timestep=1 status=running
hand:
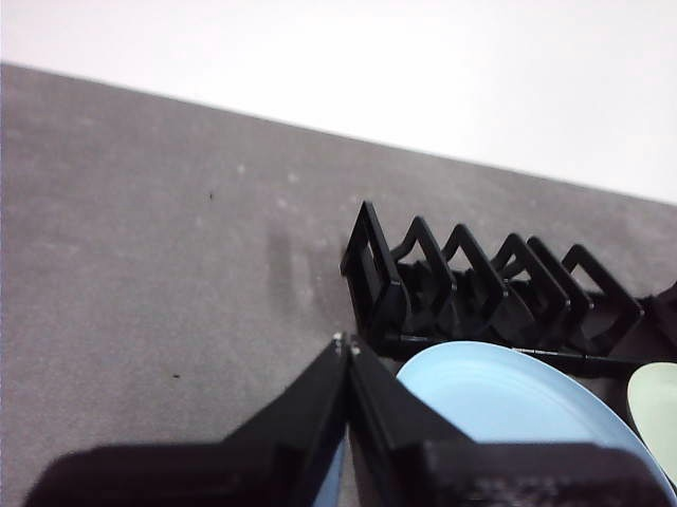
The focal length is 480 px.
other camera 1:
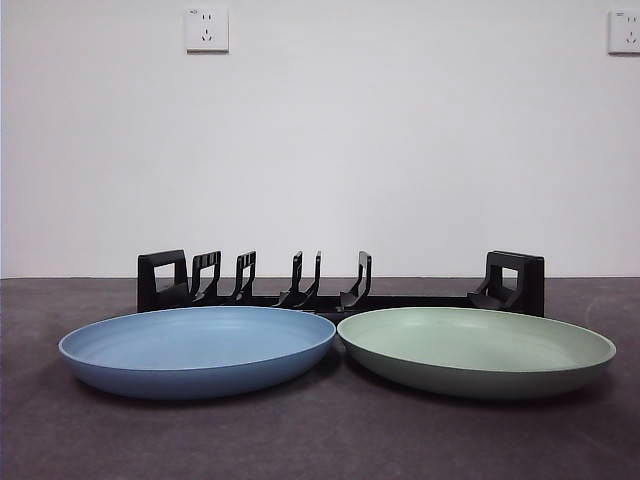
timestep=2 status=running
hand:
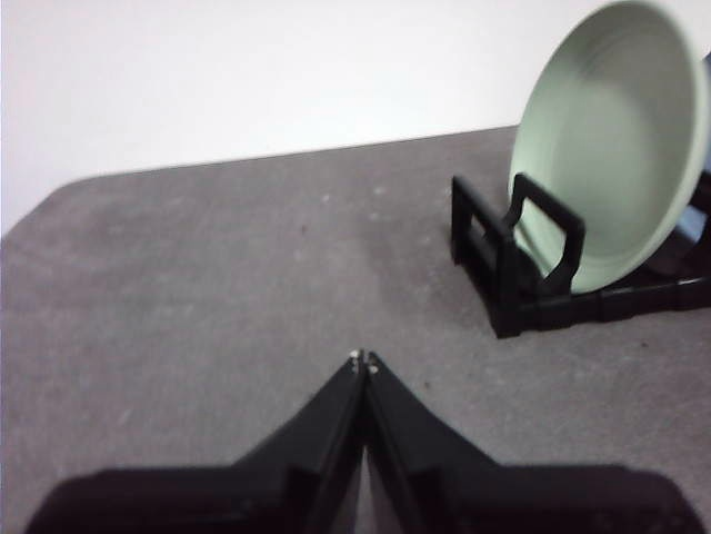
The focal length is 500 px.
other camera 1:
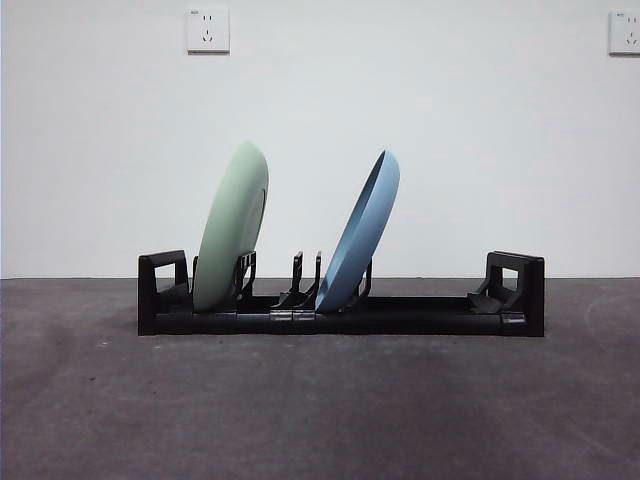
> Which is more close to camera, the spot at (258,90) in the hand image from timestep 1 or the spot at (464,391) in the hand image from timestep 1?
spot at (464,391) in the hand image from timestep 1
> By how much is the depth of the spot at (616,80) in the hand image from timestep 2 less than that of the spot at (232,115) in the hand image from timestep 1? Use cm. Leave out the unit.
33.9
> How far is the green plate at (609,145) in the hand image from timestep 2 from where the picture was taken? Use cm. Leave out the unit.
36.6
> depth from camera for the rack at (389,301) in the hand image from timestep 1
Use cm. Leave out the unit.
35.0
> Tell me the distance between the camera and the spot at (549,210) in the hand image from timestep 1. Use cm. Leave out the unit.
72.2
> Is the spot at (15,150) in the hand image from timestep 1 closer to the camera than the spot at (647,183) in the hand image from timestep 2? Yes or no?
no
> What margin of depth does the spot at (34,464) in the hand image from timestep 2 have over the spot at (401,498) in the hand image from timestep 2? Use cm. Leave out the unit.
20.6
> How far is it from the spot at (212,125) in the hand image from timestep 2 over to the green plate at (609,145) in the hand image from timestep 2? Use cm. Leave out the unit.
53.9
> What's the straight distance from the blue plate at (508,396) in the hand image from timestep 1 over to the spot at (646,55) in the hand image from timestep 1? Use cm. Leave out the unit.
67.5
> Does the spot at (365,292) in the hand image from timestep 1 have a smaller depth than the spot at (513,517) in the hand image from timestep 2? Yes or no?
no
